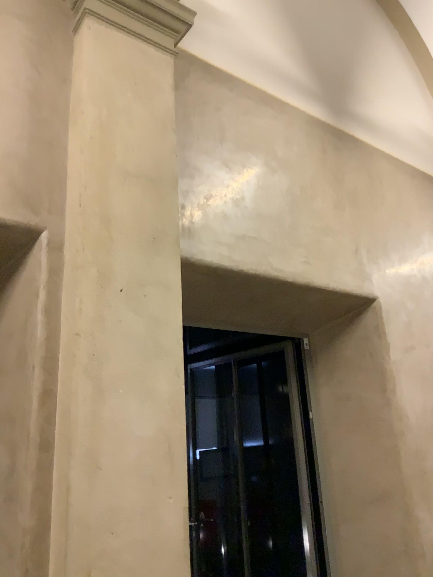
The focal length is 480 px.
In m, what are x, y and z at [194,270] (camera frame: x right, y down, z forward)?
(-0.13, -0.07, 2.79)

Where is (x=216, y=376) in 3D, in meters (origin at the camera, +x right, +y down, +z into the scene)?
(0.01, 0.92, 4.66)

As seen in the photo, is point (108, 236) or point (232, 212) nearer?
point (108, 236)

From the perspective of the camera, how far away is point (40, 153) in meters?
2.32

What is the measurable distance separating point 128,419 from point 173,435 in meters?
0.22

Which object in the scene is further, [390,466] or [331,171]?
[331,171]

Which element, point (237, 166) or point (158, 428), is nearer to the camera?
point (158, 428)

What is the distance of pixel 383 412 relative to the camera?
3.51 metres

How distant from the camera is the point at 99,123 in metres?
2.37

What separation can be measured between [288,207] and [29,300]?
75.5 inches

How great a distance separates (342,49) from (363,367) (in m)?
3.05

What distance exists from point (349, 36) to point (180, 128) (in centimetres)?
285

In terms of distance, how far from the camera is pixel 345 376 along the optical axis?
3.74m

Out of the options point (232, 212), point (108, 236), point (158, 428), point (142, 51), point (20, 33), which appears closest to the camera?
point (158, 428)

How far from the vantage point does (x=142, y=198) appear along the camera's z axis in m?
2.39

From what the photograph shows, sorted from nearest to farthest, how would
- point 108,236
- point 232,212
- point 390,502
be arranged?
point 108,236
point 232,212
point 390,502

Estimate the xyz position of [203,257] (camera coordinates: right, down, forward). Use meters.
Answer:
(-0.07, -0.15, 2.80)

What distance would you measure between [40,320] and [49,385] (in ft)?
0.98

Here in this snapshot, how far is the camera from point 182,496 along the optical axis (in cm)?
209

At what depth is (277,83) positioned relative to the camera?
3.74 metres

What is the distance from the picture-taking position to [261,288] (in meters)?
3.15

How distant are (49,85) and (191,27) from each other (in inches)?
52.1

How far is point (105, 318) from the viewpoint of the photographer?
2.10 m
